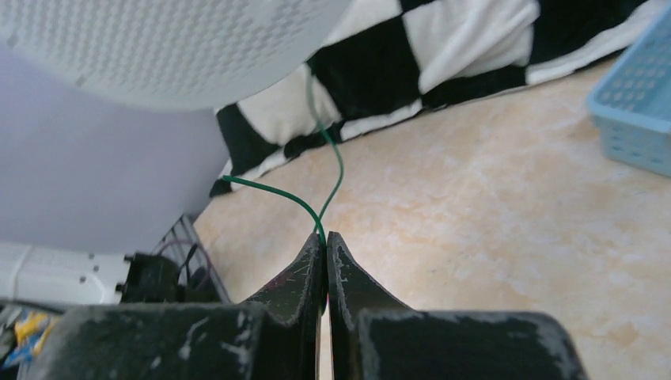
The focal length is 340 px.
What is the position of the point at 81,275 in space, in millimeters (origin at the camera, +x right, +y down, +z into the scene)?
(-316, 102, 419)

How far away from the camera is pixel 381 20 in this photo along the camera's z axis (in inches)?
17.57

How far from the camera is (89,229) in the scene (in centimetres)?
70.3

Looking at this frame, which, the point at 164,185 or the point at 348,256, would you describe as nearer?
the point at 348,256

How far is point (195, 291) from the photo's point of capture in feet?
1.758

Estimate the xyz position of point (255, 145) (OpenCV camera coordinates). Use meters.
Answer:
(-0.148, -0.087, 0.630)

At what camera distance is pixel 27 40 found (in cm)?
13.9

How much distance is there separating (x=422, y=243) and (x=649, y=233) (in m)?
0.202

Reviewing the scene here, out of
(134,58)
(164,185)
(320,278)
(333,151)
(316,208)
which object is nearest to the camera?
(320,278)

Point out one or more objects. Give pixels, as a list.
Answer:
- thin green cable [341, 169]

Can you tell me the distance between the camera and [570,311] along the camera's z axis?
289 millimetres

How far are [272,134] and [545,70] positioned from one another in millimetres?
417

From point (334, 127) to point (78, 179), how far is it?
51.0 centimetres

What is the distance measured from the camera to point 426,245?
15.76 inches

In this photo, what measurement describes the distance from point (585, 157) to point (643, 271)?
12.3 centimetres

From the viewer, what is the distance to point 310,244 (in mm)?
128

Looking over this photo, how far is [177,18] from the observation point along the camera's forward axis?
13.5 centimetres

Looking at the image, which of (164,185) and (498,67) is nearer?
(498,67)
